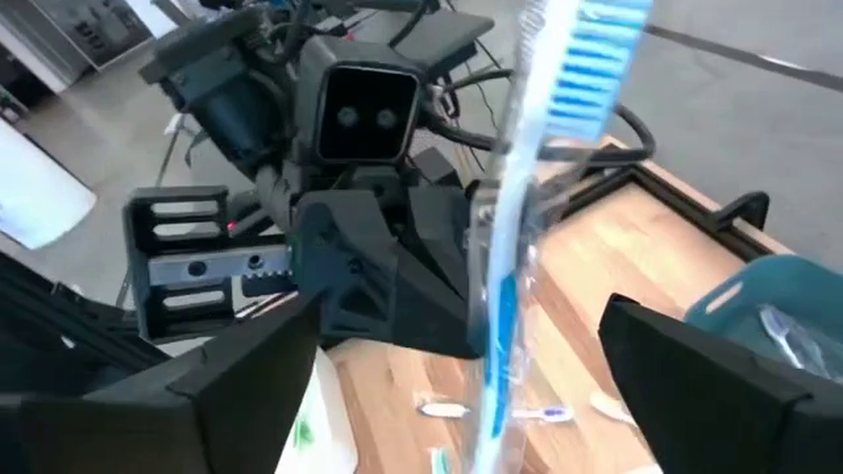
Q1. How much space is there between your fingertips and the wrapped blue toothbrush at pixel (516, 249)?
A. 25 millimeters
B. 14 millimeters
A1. A. 25 millimeters

